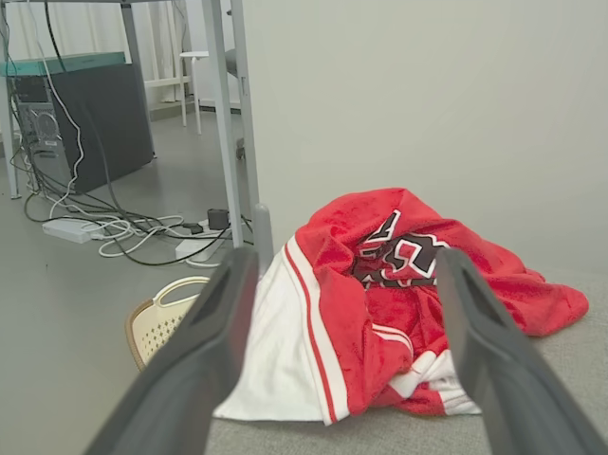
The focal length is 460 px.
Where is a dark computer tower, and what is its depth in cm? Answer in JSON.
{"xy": [98, 88], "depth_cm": 172.2}
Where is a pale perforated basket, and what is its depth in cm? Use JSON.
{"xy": [153, 322], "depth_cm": 81.1}
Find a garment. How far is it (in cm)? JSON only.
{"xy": [346, 354], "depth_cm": 28.3}
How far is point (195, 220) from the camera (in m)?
1.513
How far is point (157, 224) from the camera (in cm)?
148.9
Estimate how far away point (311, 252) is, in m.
0.345
